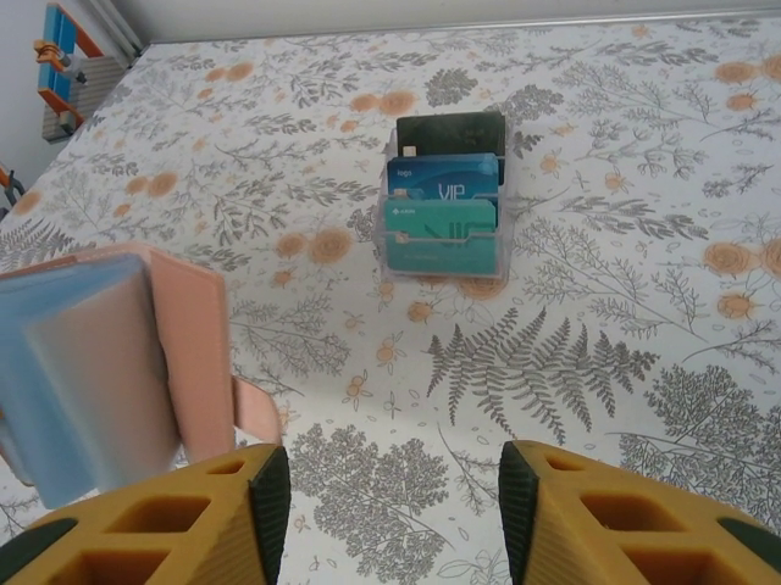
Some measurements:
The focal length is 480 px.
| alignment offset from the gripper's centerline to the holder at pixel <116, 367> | Left 11.6 centimetres / down 4.6 centimetres |
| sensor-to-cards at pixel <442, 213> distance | 37.6 centimetres |
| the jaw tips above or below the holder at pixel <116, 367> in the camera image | Below |
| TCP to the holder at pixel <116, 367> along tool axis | 9.7 centimetres |
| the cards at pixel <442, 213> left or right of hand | Right |
